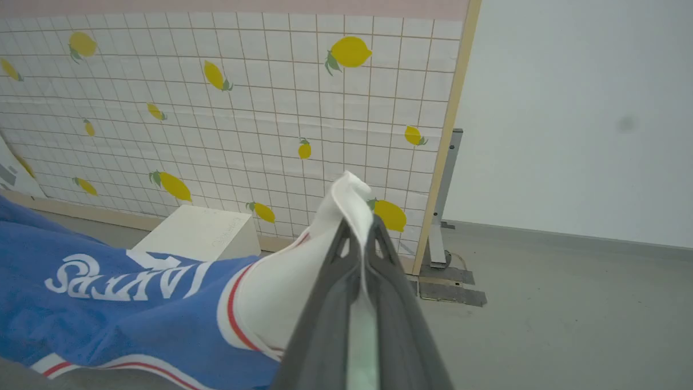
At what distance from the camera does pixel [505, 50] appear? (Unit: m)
Maybe 0.565 m.
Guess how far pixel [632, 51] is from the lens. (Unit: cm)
I'd say 51.6 cm.
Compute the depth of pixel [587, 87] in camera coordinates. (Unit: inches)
It's about 22.4 in away.
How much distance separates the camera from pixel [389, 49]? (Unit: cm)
It's 45.5 cm away.
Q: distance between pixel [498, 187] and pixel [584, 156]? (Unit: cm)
I get 20.1 cm.
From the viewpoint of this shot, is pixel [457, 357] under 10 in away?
no
